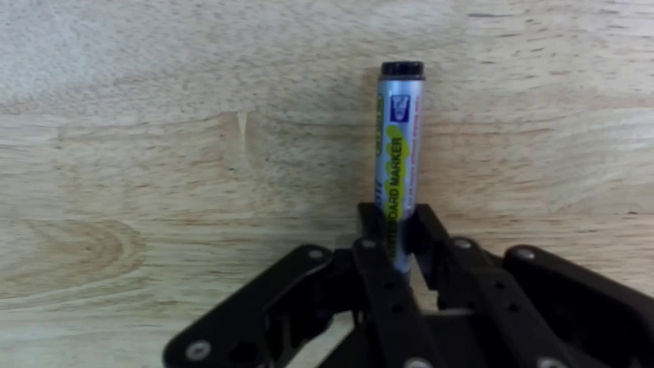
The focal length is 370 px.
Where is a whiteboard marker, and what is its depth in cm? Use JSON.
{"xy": [396, 168], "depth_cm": 15.0}
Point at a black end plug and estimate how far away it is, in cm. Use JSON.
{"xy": [402, 69], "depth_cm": 13.8}
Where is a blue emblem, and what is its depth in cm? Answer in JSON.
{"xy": [400, 108], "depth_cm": 14.2}
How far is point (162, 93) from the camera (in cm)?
16.6
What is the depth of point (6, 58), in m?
0.161
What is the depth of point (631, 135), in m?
0.172
